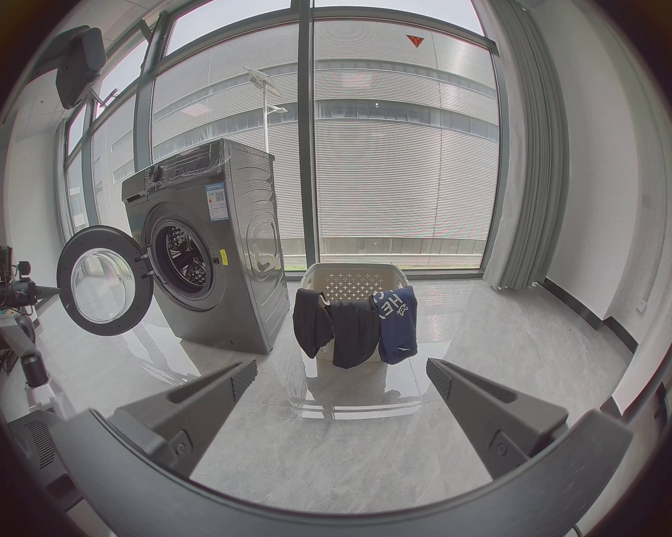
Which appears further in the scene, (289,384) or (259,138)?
(259,138)

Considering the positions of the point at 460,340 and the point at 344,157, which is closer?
the point at 460,340

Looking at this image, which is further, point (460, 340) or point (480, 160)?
point (480, 160)

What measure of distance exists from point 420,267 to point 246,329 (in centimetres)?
131.2

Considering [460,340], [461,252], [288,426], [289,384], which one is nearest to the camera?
[288,426]

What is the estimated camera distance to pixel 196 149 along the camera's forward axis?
396 millimetres

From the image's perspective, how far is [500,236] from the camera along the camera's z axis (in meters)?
1.031

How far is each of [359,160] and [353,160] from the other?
44 mm

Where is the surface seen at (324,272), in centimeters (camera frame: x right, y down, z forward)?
(-4.9, 1.8, 80.2)

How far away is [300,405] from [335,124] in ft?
4.849

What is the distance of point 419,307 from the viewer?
103.9cm

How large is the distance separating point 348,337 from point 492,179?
5.163 feet

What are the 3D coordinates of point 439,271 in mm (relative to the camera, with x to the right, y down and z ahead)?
(848, 22, 1380)

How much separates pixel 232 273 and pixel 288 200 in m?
0.790

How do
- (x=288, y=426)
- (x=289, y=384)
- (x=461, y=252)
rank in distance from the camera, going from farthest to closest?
(x=461, y=252), (x=289, y=384), (x=288, y=426)

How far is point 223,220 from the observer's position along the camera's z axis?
0.485m

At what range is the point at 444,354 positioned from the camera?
27.78 inches

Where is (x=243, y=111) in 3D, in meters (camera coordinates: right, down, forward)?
(-0.640, -1.090, 0.929)

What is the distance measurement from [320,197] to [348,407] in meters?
1.182

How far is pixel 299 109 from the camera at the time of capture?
83.2cm

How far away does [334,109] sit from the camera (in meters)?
0.931

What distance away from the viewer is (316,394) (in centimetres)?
58.6

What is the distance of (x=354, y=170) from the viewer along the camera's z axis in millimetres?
1112
